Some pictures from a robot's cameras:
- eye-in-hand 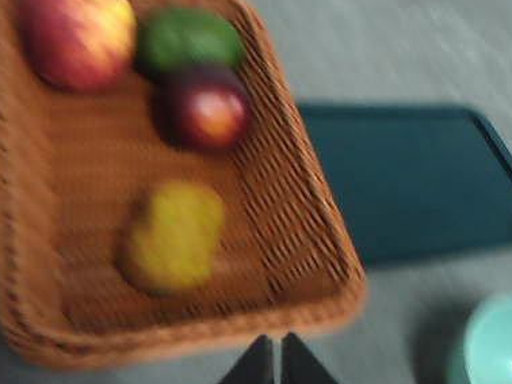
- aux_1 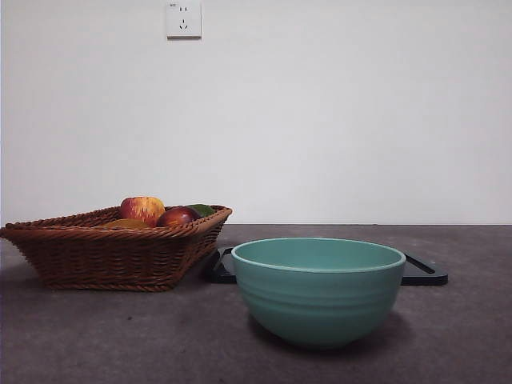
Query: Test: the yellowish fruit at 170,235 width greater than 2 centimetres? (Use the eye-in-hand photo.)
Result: yes
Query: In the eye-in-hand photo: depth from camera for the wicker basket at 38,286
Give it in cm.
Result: 30.9 centimetres
